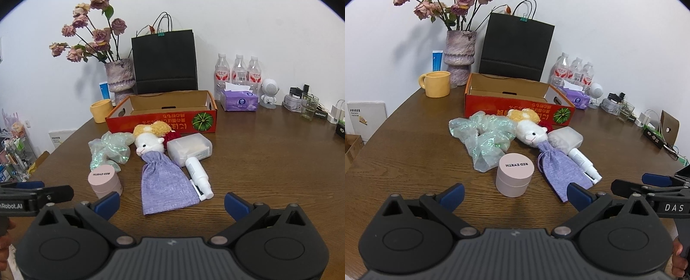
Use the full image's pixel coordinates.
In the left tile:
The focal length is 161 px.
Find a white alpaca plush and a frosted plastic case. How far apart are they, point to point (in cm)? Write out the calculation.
White alpaca plush: at (149, 144), depth ≈ 35.1 cm
Frosted plastic case: at (190, 147), depth ≈ 33.7 cm
Gap in the image plane ≈ 8.9 cm
Depth gap = 35.1 − 33.7 = 1.4 cm
Distance = √(gap in the image plane² + depth gap²) = √(8.9² + 1.4²) = 9.0 cm
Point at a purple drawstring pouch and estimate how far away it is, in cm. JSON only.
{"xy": [166, 185], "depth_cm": 29.4}
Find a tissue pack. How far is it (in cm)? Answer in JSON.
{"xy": [239, 101], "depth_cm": 55.1}
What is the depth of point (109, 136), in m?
0.392
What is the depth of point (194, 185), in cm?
29.0
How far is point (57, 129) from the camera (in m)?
1.068
